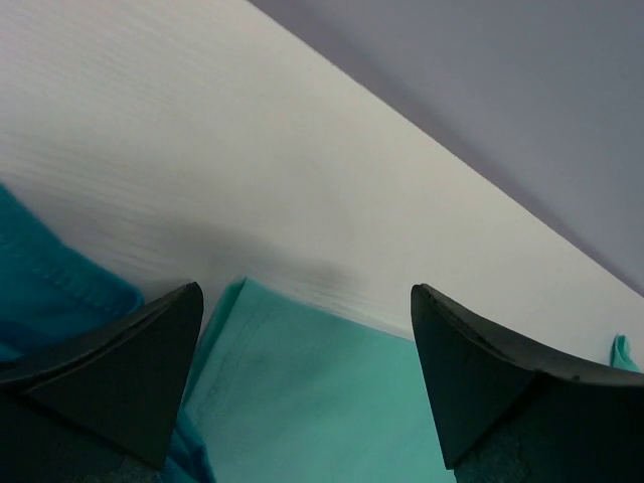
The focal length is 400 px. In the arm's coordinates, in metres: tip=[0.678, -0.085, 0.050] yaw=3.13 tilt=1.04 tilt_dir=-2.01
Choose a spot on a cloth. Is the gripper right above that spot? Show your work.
Cloth: at (303, 394)
Spot straight below the gripper: (272, 286)
Offset right in the picture ≈ 0.018 m
Offset up in the picture ≈ -0.051 m
Picture right, in the arm's axes = (cos(yaw), sin(yaw)) = (cos(3.13), sin(3.13)) = (-1.000, 0.012)
Picture up, in the arm's axes = (-sin(yaw), cos(yaw)) = (-0.012, -1.000)
Move = offset right × picture right + offset up × picture up = 0.018 × (-1.000, 0.012) + (-0.051) × (-0.012, -1.000) = (-0.017, 0.051) m
New position = tip + move = (0.678, -0.085) + (-0.017, 0.051) = (0.661, -0.034) m
Length of the move = √((-0.017)² + 0.051²) = 0.054 m
Lined up (within 0.02 m)? 0.054 ≥ 0.02, so no
